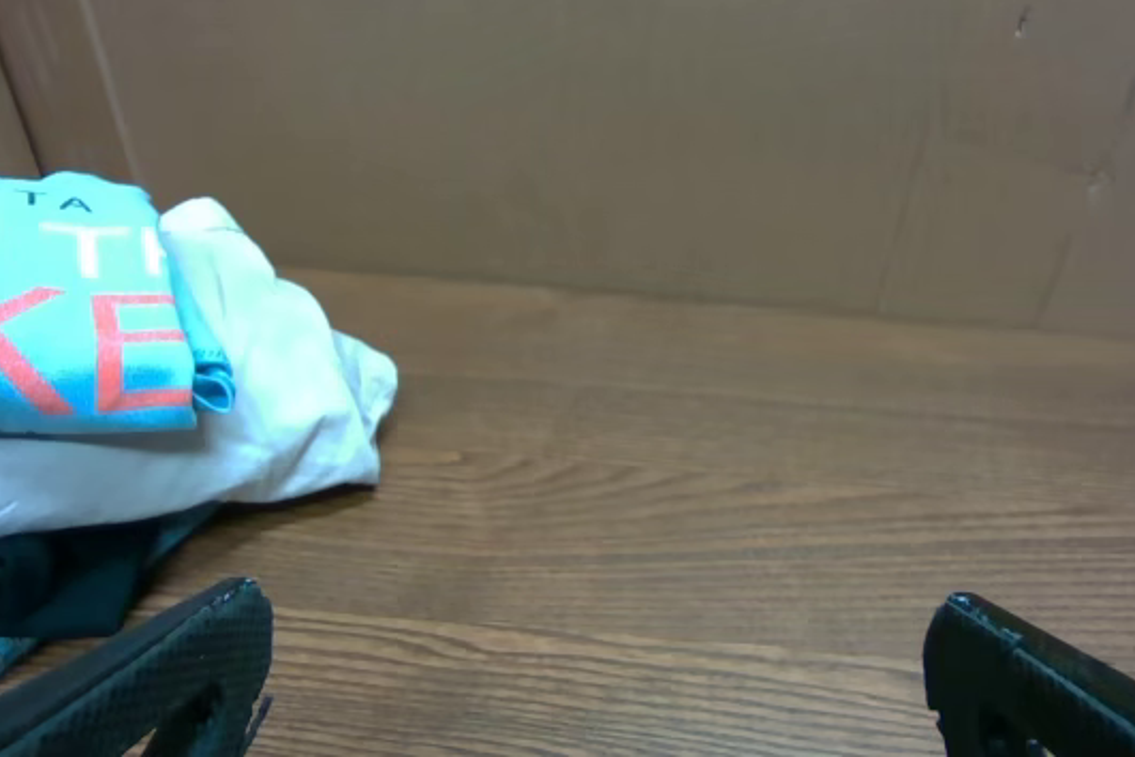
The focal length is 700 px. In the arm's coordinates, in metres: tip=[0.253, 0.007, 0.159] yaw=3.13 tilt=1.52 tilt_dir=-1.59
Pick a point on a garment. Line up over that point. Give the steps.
Garment: at (54, 338)
Spot straight below the gripper: below the image
Offset right in the image ≈ -0.190 m
Offset up in the image ≈ 0.150 m
Image right, in the arm's axes = (cos(yaw), sin(yaw)) = (cos(3.13), sin(3.13)) = (-1.000, 0.012)
Image up, in the arm's axes = (-sin(yaw), cos(yaw)) = (-0.012, -1.000)
Move = offset right × image right + offset up × image up = -0.190 × (-1.000, 0.012) + 0.150 × (-0.012, -1.000) = (0.188, -0.152) m
New position = tip + move = (0.253, 0.007) + (0.188, -0.152) = (0.441, -0.145) m
Distance to move = √(0.188² + (-0.152)²) = 0.242 m
Lined up before the move (within 0.02 m)? 0.242 ≥ 0.02, so no
